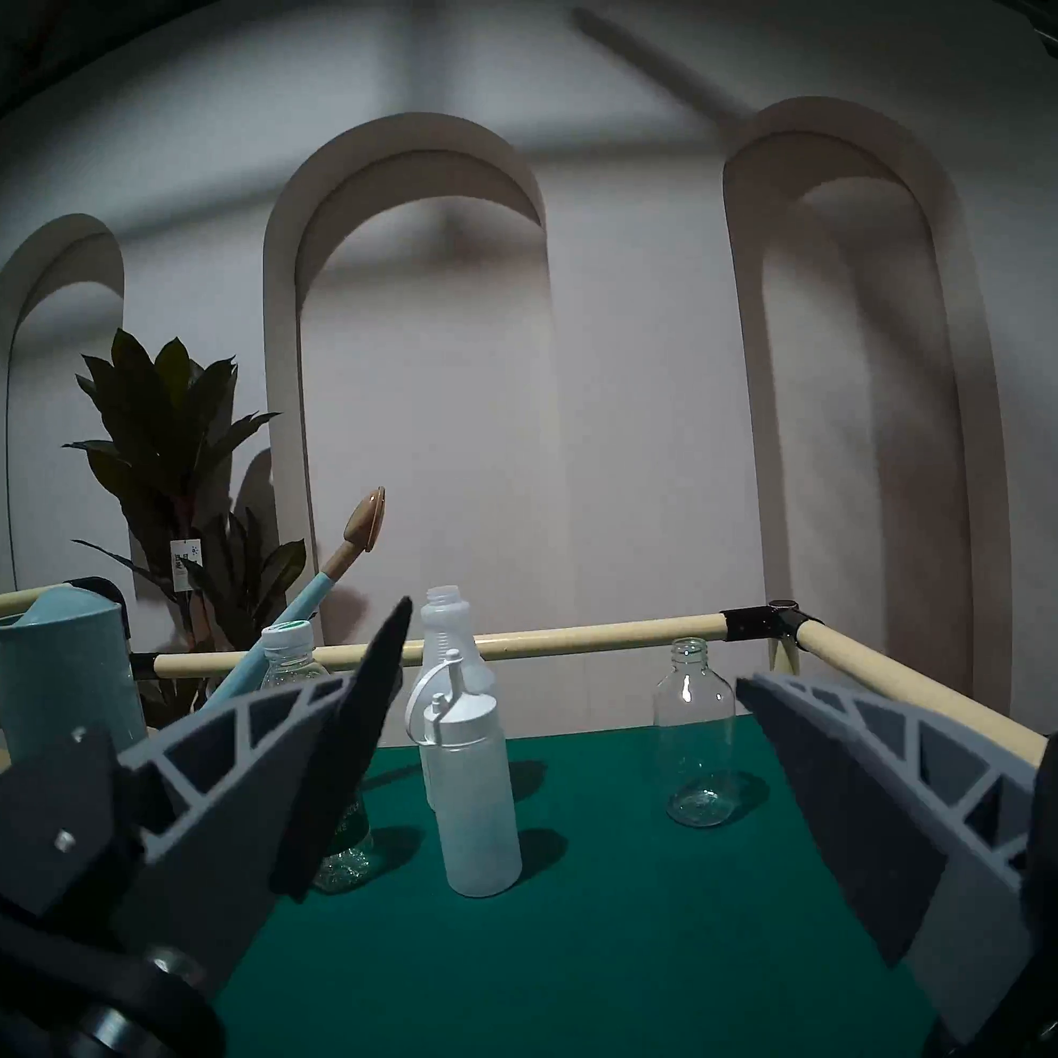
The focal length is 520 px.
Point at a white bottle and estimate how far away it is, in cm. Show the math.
Location: (461, 747)
Edges: (426, 783), (506, 762)
Size in pixels = √((506 − 426)² + (783 − 762)²) = 83 px
Real size ≈ 5.3 cm
Distance from the camera = focal length × real size ÷ size in pixels = 520 × 5.3 ÷ 83 = 33.2 cm
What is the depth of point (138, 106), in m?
1.294
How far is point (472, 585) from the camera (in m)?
1.555
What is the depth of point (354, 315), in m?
1.529
